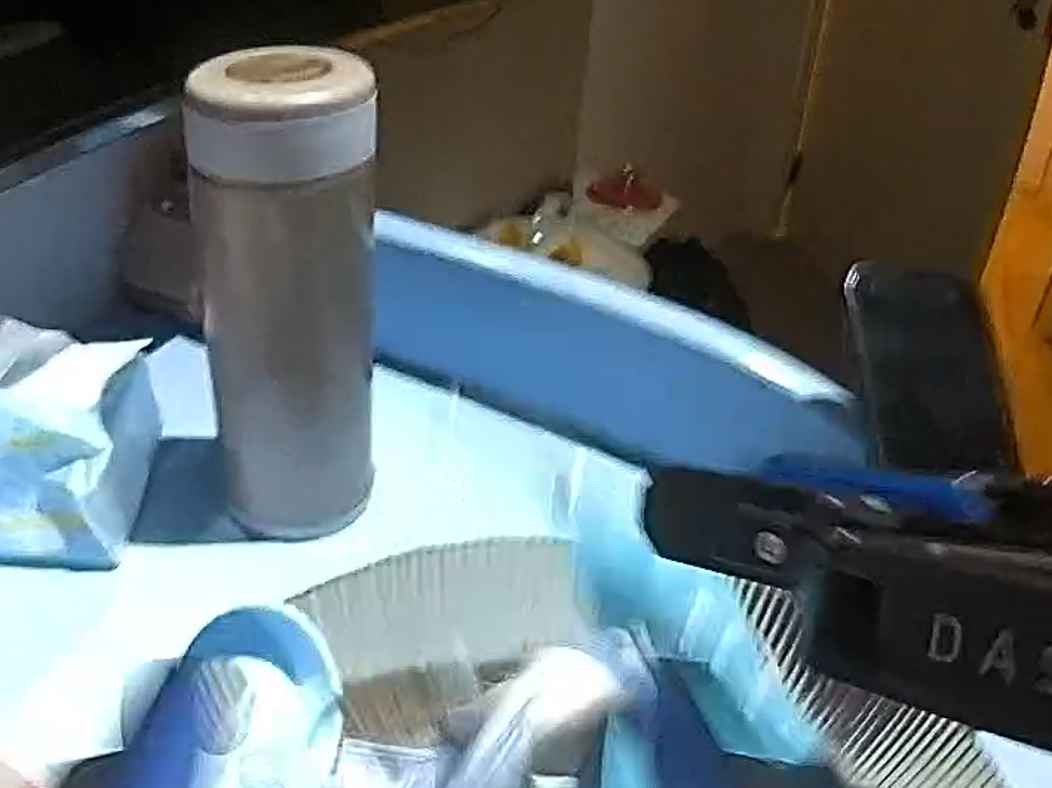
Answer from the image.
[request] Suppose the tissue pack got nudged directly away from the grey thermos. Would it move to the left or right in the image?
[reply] left
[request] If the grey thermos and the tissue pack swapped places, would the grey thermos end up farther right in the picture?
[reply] no
